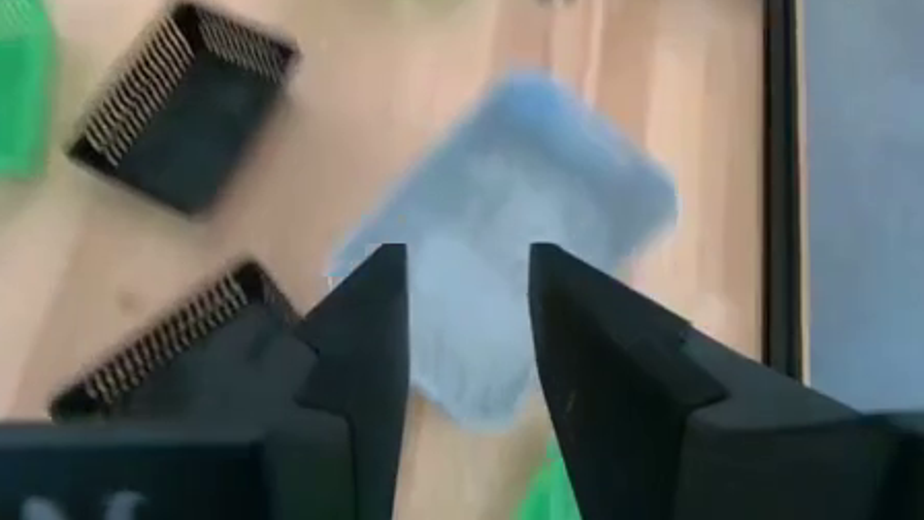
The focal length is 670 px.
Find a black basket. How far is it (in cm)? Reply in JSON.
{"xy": [174, 120], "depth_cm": 54.0}
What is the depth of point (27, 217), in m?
0.504
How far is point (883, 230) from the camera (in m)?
1.423
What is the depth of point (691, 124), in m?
0.565
